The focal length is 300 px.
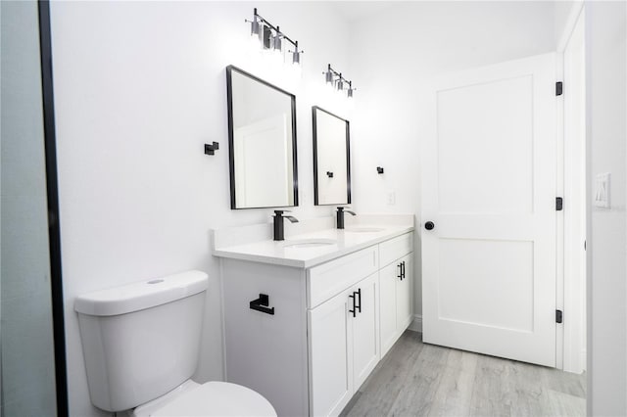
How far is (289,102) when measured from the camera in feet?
6.39

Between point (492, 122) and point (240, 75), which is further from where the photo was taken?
point (492, 122)

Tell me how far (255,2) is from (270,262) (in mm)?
1464

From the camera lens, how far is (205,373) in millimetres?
1384

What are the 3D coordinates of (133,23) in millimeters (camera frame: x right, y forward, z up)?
(-676, 1135, 694)

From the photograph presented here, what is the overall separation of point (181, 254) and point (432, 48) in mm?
2406

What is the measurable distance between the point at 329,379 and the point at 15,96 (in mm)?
1396

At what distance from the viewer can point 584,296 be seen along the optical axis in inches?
71.5

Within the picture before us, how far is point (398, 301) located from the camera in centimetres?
210

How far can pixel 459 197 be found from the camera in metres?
2.12

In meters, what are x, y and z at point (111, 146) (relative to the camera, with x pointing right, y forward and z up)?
(-0.71, 1.06, 0.22)

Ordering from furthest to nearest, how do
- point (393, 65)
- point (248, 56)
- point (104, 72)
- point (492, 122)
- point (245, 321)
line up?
point (393, 65) → point (492, 122) → point (248, 56) → point (245, 321) → point (104, 72)

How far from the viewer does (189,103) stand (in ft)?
4.36

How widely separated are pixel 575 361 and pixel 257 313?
77.4 inches

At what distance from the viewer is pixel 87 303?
3.02ft

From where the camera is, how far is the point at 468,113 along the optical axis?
2070mm

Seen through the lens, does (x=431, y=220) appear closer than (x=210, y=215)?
No

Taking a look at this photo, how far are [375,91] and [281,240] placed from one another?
170 cm

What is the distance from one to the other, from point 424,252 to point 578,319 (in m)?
0.95

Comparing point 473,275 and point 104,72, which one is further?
point 473,275

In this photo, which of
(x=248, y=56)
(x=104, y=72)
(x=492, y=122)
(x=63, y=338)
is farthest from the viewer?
(x=492, y=122)

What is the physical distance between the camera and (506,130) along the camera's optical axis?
1972 millimetres

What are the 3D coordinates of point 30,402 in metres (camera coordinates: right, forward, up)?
(-0.73, 0.78, -0.50)
